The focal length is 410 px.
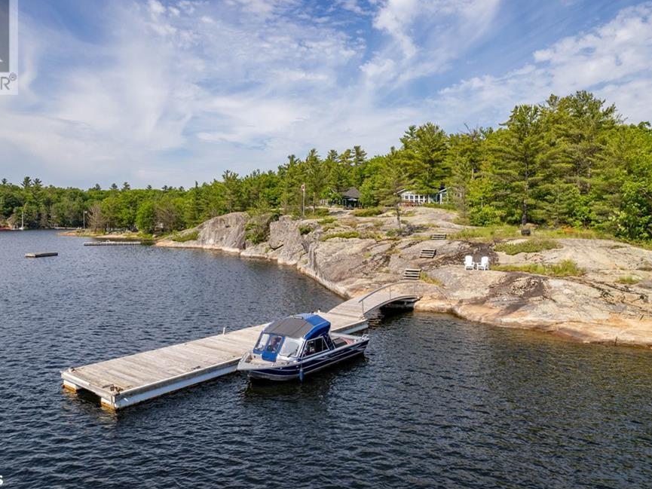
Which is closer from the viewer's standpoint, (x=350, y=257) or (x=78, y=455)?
(x=78, y=455)

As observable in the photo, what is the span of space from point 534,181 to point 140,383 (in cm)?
6145

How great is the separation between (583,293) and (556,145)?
35180 millimetres

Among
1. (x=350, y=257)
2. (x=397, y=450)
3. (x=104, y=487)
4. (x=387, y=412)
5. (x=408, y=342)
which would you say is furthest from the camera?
(x=350, y=257)

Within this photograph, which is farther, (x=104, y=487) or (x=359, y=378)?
(x=359, y=378)

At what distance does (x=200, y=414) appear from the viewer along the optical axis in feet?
75.1

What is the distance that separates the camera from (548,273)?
46.1 m

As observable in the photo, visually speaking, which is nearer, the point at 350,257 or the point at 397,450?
the point at 397,450

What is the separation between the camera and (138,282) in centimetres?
6123

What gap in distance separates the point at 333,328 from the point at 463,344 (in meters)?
11.0

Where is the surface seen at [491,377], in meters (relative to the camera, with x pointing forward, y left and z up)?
(28.04, -11.11, -8.97)

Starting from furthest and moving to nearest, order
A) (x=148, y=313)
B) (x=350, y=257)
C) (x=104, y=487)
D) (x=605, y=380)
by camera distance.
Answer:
(x=350, y=257) > (x=148, y=313) > (x=605, y=380) > (x=104, y=487)

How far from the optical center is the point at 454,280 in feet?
160

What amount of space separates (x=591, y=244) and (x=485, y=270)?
12591 millimetres

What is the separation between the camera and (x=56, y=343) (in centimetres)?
3304

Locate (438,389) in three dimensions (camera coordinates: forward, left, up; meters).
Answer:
(26.18, -7.05, -9.16)

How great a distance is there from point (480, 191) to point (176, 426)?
65.3 metres

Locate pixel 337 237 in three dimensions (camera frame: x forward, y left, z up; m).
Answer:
(69.34, -1.86, 1.11)

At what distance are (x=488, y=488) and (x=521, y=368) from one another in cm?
1457

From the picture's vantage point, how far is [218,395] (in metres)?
25.4

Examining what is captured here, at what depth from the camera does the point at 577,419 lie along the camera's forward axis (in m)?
22.8

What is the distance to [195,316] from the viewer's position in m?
42.5

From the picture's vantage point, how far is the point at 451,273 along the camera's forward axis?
164ft
